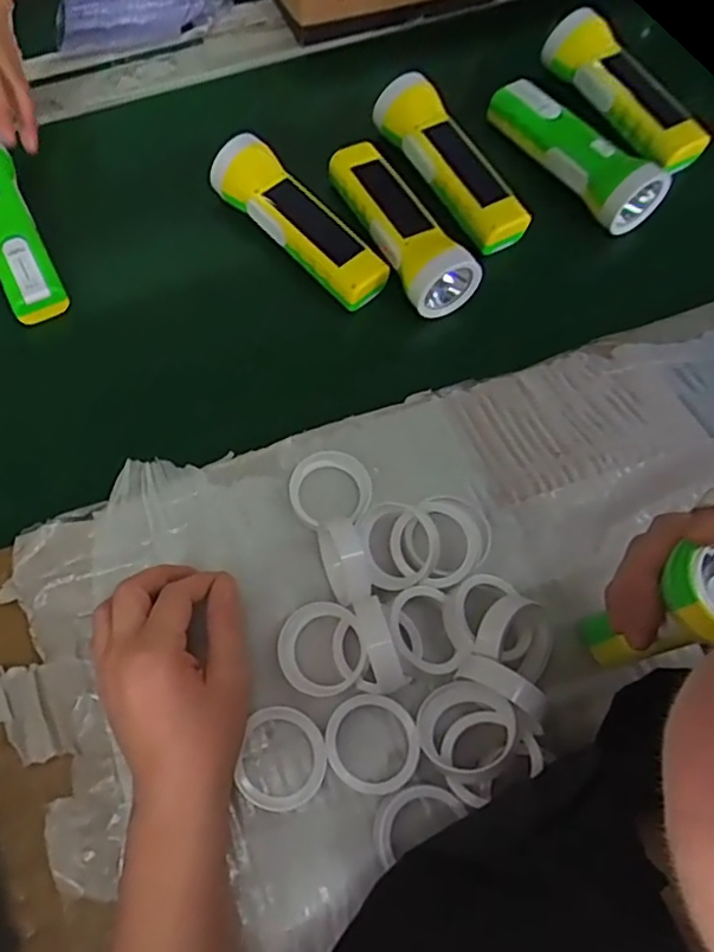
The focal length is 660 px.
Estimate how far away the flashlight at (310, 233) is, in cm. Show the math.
Edges: (221, 146), (373, 299)
Physical span ≈ 17.7 cm
Apparent span = sqrt((373 - 221)^2 + (299 - 146)^2) = 216 px
Depth = focal length * physical span / apparent span = 660 * 17.7 / 216 = 54.1 cm
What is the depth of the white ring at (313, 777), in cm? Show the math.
Edges: (280, 706), (280, 813)
Physical span ≈ 6.2 cm
Apparent span = 813 - 706 = 107 px
Depth = focal length * physical span / apparent span = 660 * 6.2 / 107 = 38.2 cm
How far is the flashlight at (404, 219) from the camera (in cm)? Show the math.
Edges: (331, 156), (464, 304)
Physical span ≈ 16.0 cm
Apparent span = sqrt((464 - 331)^2 + (304 - 156)^2) = 199 px
Depth = focal length * physical span / apparent span = 660 * 16.0 / 199 = 53.1 cm
